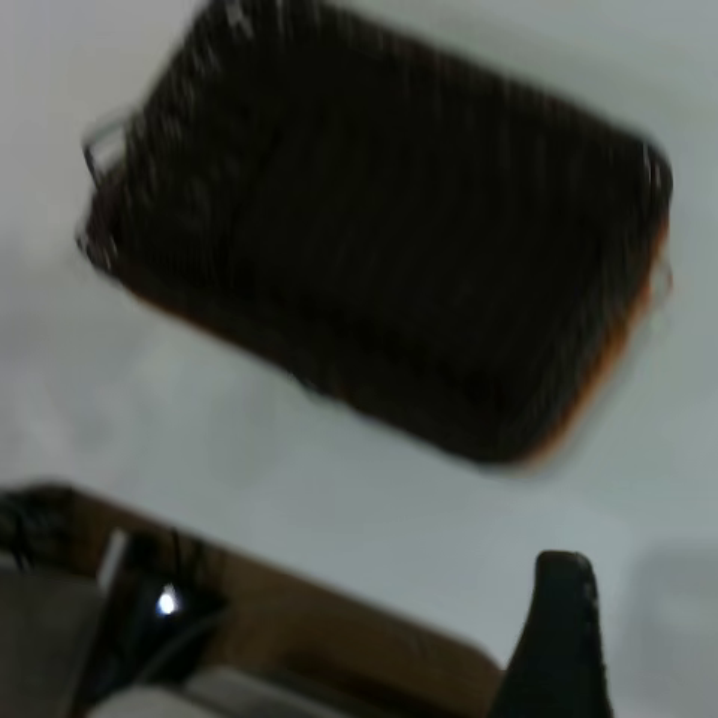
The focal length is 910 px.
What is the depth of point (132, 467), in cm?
65.9
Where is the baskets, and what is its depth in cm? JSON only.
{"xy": [389, 255], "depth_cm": 62.7}
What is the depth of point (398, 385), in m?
0.528
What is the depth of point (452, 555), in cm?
61.2
